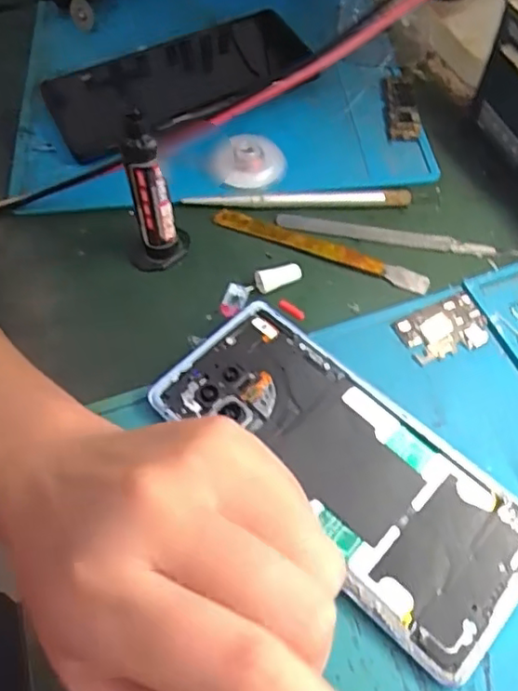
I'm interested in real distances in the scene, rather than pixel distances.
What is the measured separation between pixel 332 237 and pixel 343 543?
0.165 meters

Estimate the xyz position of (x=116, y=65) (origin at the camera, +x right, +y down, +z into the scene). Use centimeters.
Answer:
(-9.4, -18.4, 39.8)

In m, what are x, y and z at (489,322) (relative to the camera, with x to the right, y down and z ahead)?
(0.114, -0.011, 0.299)

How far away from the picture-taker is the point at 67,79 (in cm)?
39.9

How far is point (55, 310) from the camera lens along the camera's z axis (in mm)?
311

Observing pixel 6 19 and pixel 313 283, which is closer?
pixel 313 283

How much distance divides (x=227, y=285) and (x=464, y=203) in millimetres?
144

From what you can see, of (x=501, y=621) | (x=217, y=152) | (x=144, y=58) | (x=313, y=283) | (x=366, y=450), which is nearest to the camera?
(x=501, y=621)

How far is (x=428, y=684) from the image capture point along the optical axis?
22.2cm

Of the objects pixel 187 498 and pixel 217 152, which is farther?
pixel 217 152

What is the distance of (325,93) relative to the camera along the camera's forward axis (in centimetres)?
38.7

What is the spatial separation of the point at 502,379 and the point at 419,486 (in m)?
0.072

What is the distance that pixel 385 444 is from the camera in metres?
0.260

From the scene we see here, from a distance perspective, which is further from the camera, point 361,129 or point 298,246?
point 361,129

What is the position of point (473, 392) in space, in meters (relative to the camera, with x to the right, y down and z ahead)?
(0.099, 0.021, 0.281)

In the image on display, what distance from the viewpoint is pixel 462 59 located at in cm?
42.2

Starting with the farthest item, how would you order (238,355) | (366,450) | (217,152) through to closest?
(217,152) → (238,355) → (366,450)

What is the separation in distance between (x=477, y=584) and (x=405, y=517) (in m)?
0.034

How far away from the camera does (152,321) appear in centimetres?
30.7

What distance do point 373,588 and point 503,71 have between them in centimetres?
26.5

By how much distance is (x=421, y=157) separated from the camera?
0.360 metres

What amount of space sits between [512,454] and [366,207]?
0.509 feet

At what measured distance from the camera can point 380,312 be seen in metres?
0.304
